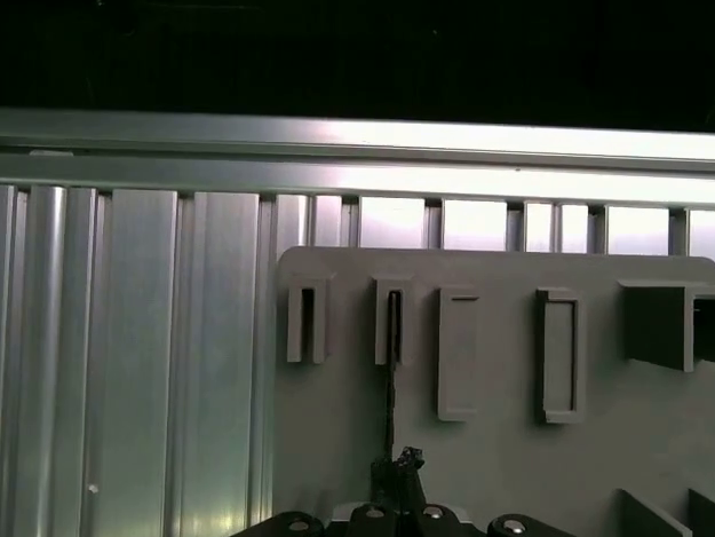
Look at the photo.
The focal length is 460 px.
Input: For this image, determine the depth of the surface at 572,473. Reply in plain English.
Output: Roughly 0.209 metres from the viewpoint.
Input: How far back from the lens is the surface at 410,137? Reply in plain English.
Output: About 0.215 metres.
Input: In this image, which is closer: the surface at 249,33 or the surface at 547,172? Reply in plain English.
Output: It's the surface at 547,172.
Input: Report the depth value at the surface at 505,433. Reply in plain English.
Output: The depth is 0.209 metres.
